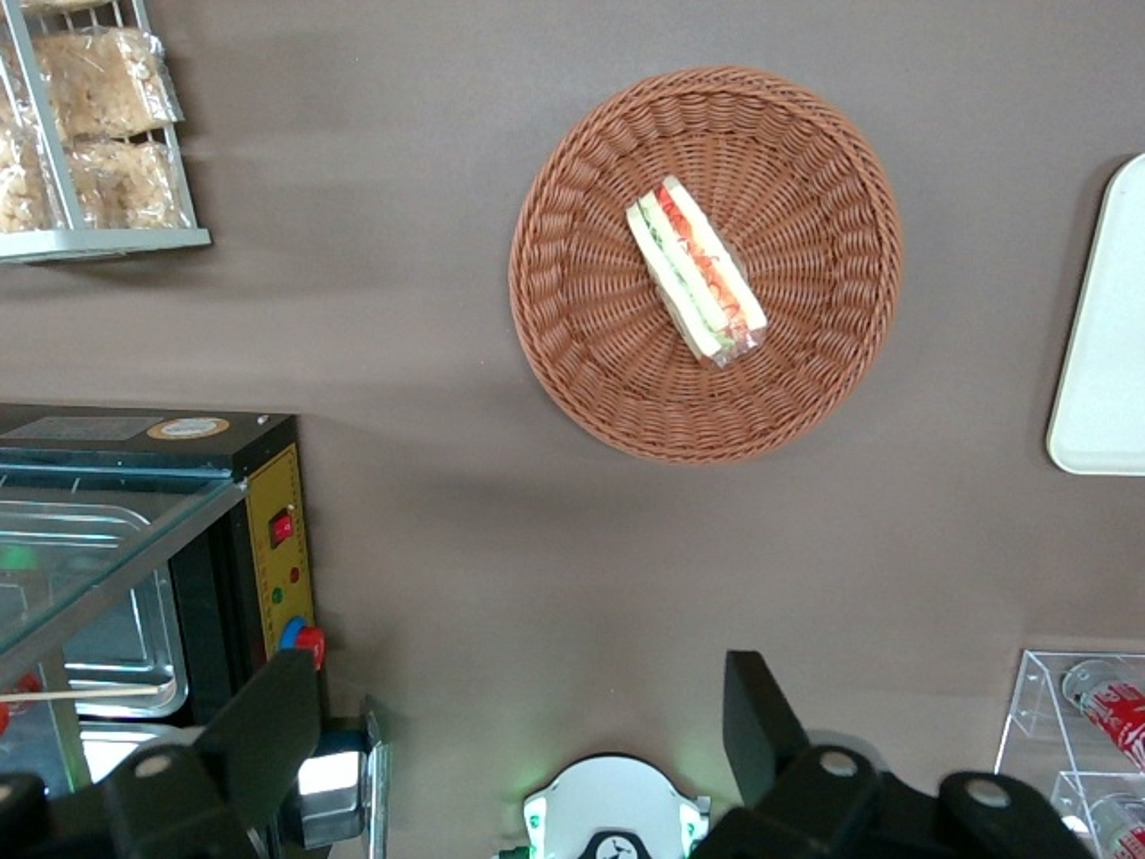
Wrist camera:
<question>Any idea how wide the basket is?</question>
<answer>28.9 cm</answer>
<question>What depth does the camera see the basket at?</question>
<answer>57.5 cm</answer>
